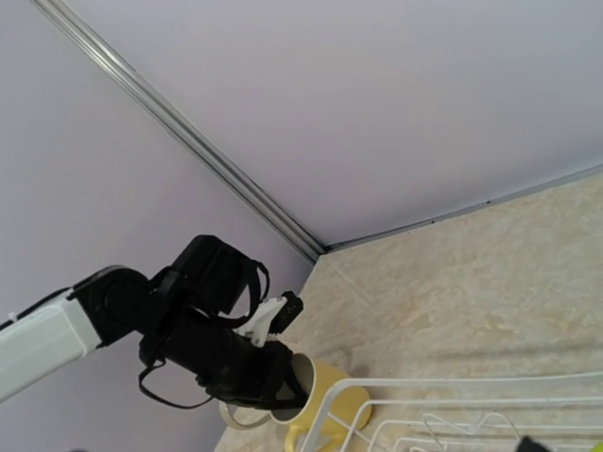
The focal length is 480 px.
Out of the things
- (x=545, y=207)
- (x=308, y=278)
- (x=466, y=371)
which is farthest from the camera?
(x=308, y=278)

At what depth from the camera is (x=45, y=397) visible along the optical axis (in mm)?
641

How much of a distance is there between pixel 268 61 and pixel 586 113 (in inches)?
17.55

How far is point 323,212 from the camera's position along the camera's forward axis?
0.91 m

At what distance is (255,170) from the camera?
2.993 feet

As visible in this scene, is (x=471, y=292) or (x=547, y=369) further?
(x=471, y=292)

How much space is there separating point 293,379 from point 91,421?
1.212ft

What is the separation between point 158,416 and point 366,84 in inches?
23.88

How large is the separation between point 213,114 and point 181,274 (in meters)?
0.47

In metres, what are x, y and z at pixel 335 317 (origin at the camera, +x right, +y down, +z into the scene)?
(0.062, 0.145, 0.755)

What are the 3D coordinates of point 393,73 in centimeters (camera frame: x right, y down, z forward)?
(12.8, -20.3, 61.8)

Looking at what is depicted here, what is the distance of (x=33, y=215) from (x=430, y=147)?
616 mm

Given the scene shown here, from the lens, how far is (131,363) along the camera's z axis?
28.85 inches

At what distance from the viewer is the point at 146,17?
2.396 feet

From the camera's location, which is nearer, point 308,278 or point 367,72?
point 367,72

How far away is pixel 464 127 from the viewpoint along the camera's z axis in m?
0.63

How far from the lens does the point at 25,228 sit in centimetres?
68.7

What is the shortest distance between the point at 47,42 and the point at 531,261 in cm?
85.1

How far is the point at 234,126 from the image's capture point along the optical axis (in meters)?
0.84

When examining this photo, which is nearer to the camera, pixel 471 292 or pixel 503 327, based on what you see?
pixel 503 327

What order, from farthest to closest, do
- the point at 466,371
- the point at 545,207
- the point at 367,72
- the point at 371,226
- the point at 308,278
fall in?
the point at 308,278 > the point at 371,226 > the point at 367,72 > the point at 545,207 > the point at 466,371

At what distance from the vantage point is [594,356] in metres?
0.38

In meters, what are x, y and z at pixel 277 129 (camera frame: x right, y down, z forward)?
(-0.033, -0.163, 0.799)
